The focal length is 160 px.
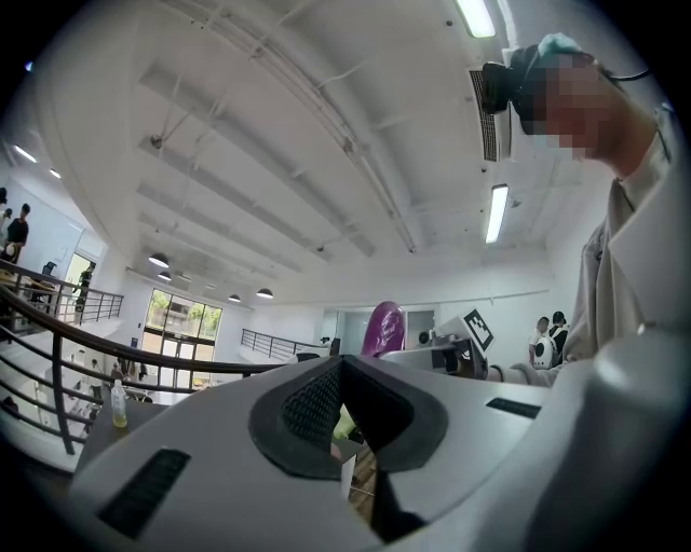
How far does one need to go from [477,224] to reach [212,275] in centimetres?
837.6

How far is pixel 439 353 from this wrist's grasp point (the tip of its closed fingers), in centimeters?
12.2

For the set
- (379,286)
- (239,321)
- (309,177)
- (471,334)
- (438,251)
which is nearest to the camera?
(471,334)

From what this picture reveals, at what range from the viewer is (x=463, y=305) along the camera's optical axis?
2.706m

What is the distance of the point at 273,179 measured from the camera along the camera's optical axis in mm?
2399

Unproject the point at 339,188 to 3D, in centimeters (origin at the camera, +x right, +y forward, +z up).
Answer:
(-5.1, 243.7, 142.7)

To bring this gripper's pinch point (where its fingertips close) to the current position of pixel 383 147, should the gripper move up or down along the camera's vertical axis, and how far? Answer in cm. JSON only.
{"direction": "up", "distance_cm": 161.6}

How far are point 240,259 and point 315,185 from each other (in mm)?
4176

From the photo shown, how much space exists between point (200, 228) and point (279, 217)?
242.1 centimetres

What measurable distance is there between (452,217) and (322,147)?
240.7cm

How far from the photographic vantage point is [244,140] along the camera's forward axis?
1608 mm

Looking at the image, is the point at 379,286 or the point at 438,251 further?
the point at 379,286

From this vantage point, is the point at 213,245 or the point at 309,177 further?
the point at 213,245

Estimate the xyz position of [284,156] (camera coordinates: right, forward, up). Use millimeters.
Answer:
(-834, 1956, 1719)

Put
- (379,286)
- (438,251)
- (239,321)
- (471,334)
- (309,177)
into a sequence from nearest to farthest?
(471,334)
(309,177)
(438,251)
(379,286)
(239,321)

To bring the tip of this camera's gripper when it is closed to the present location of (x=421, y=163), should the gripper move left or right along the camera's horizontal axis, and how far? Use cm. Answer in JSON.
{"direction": "right", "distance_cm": 102.1}

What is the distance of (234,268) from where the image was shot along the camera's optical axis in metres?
5.590

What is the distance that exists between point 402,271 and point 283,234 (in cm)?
295.0

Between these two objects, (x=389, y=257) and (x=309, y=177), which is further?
(x=389, y=257)

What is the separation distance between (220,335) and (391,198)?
8.109m

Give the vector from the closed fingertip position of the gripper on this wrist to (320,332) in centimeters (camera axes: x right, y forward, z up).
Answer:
(-71.0, 476.7, -170.0)

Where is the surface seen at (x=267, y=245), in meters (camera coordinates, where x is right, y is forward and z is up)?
(-2.215, 4.489, 0.915)

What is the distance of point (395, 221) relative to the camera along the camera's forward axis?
8.640ft

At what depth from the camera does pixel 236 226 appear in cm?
370.0

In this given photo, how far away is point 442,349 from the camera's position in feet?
0.538

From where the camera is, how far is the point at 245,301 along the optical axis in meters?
7.097

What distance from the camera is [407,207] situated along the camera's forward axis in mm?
2347
